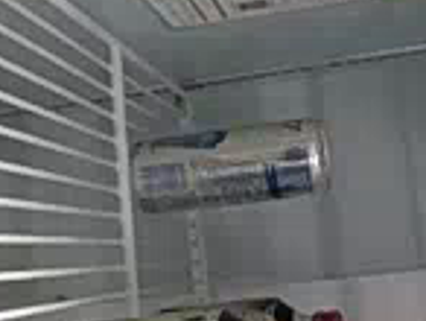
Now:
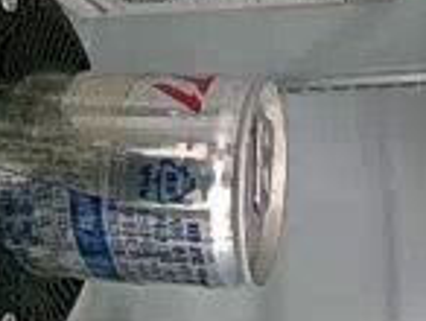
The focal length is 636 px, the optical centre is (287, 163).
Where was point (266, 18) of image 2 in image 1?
[323, 13]
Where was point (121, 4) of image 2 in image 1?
[238, 10]
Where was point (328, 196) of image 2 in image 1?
[365, 138]
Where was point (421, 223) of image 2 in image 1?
out of view
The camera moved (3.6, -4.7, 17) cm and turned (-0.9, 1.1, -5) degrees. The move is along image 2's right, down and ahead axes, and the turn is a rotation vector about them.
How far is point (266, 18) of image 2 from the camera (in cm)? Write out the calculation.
Match in image 1: (323, 13)
Lens distortion: small
Corrected for the turn = (323, 13) rotated by (0.9, -1.1, 5) degrees = (324, 6)
Disparity in x = 324 - 266 = 58 px
Pixels from centre = 324 - 287 = 37 px
Depth = (focal length * move right - pixels from centre * move ahead) / disparity = (636 * 3.6 - 37 * 17) / 58 = (2289.6 - 629) / 58 = 1660.6 / 58 = 28.6 cm
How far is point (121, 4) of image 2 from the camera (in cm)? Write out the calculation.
Match in image 1: (238, 10)
Lens distortion: small
Corrected for the turn = (238, 10) rotated by (0.9, -1.1, 5) degrees = (240, -5)
Disparity in x = 240 - 121 = 119 px
Pixels from centre = 240 - 287 = -47 px
Depth = (focal length * move right - pixels from centre * move ahead) / disparity = (636 * 3.6 - (-47) * 17) / 119 = (2289.6 - (-799)) / 119 = 3088.6 / 119 = 26.0 cm
